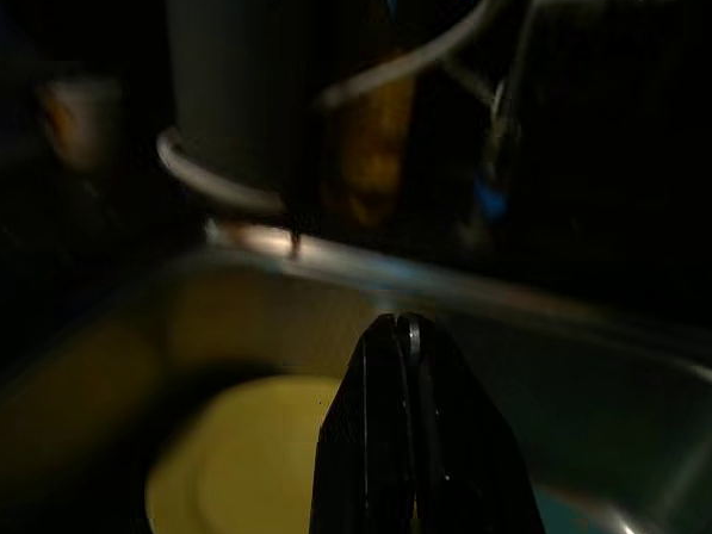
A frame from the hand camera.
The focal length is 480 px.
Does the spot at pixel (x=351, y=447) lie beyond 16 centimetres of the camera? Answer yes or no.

no

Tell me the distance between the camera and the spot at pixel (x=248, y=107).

39.1 centimetres

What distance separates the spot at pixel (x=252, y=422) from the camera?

42.8 centimetres

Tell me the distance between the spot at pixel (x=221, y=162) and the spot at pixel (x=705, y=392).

41.7 centimetres

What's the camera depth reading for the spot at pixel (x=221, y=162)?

41.1 centimetres

